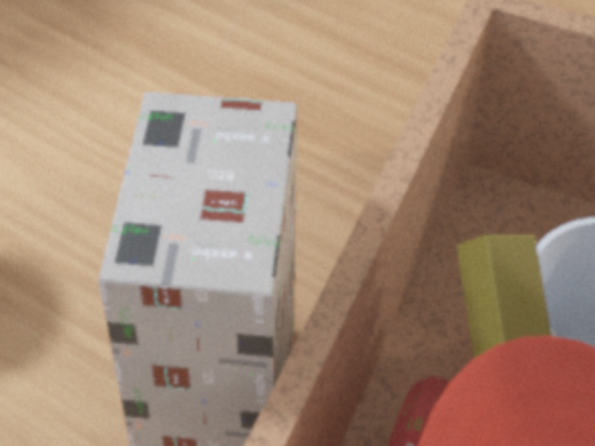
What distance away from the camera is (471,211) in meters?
0.667

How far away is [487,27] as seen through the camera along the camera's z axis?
1.963ft

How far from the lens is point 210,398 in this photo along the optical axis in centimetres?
49.4

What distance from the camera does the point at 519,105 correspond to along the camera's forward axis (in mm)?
638

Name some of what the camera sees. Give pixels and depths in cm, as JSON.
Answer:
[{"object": "box", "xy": [202, 282], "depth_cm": 43.6}, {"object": "block", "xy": [503, 290], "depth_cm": 51.6}]
